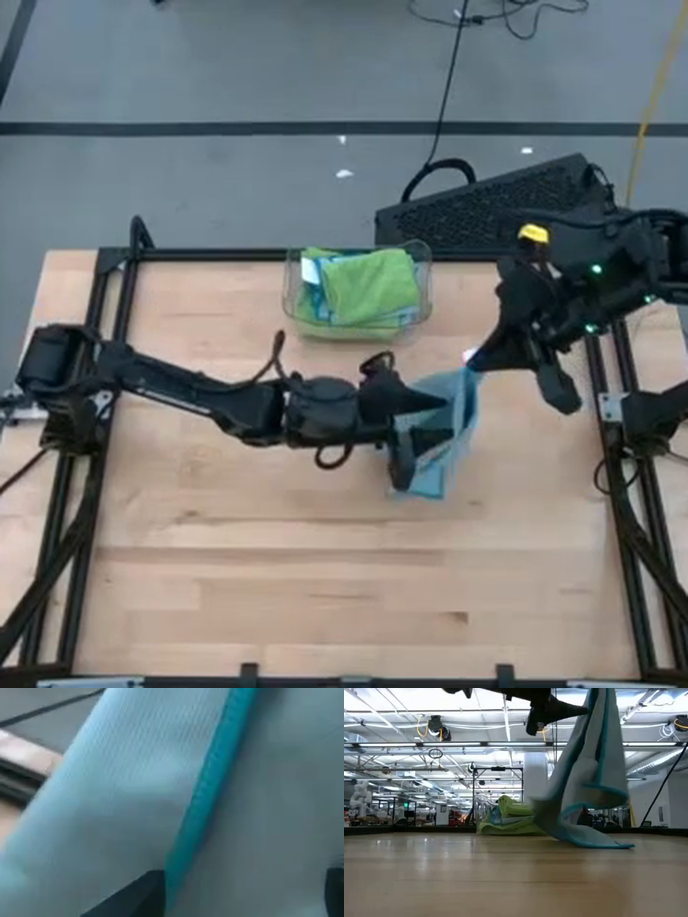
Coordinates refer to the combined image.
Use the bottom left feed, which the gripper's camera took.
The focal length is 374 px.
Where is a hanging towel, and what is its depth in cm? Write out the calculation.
Position in the image: (303, 786)
Edge pixels: (89, 714), (336, 867)
Size in pixels = sqrt((336 - 89)^2 + (867 - 714)^2) = 291 px
Real size: about 8.7 cm
Distance = focal length * real size / size in pixels = 374 * 8.7 / 291 = 11.2 cm
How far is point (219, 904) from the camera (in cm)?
11.1
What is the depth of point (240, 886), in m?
0.110
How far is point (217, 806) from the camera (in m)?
0.109
